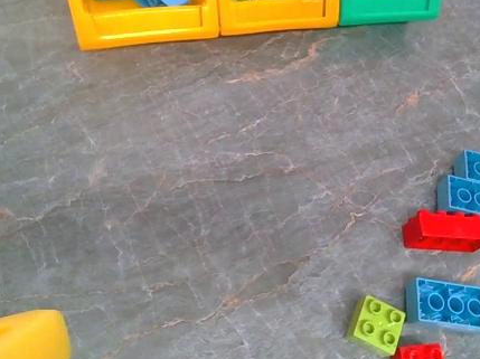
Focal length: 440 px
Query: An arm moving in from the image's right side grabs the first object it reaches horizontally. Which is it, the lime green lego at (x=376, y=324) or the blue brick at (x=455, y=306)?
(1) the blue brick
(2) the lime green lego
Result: 1
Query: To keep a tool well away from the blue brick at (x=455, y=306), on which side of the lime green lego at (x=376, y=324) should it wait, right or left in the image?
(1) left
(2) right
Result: 1
